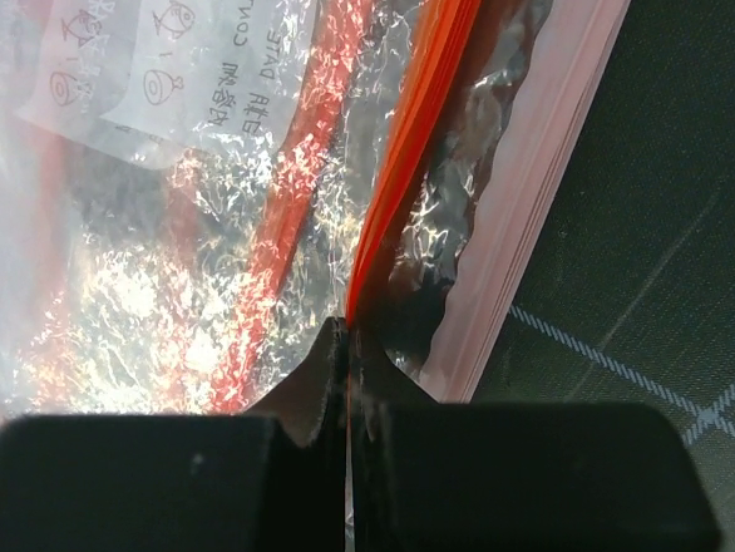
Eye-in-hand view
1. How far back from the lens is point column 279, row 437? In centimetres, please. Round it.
4 centimetres
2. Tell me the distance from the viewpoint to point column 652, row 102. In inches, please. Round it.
4 inches
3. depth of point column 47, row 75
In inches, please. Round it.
6 inches
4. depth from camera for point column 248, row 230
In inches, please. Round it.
6 inches
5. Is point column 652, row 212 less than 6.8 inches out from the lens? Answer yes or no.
Yes
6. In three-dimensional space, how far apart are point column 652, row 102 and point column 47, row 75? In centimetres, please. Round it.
17 centimetres
